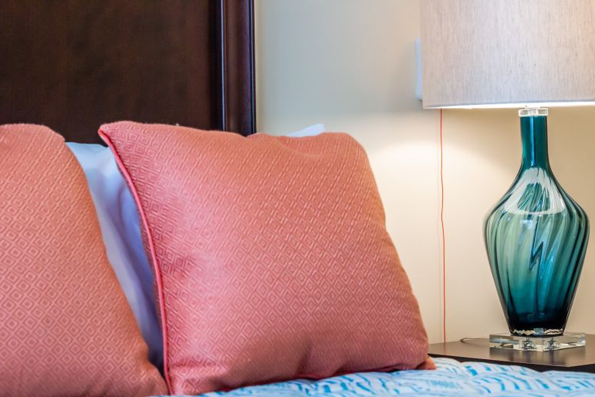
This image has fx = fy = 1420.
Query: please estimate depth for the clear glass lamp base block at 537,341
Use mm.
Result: 2531 millimeters or so.
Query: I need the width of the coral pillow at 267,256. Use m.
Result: Somewhere near 0.427 meters.
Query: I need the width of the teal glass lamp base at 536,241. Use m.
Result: 0.183 meters, roughly.
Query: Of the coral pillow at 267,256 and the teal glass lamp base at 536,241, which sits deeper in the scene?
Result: It would be the teal glass lamp base.
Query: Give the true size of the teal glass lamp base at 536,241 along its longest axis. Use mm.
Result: Around 410 millimeters long.
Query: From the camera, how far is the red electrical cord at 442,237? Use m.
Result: 2.802 meters.
